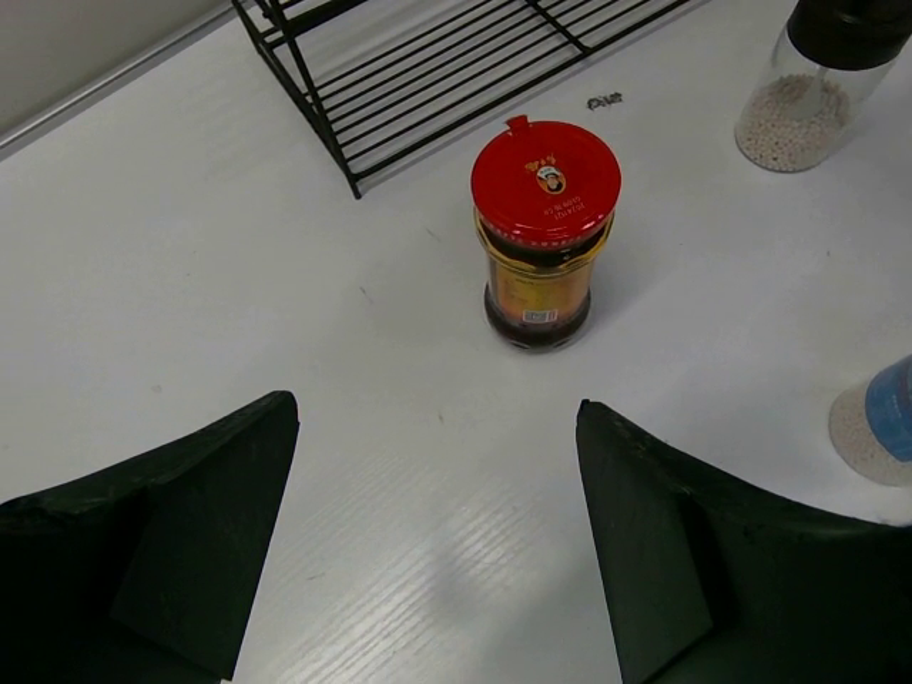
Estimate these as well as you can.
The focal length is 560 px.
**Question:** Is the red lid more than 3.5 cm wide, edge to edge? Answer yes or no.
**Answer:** yes

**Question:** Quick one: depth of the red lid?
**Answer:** 24.4 cm or so.

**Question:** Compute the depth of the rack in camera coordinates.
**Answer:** The rack sits about 46.5 cm away.

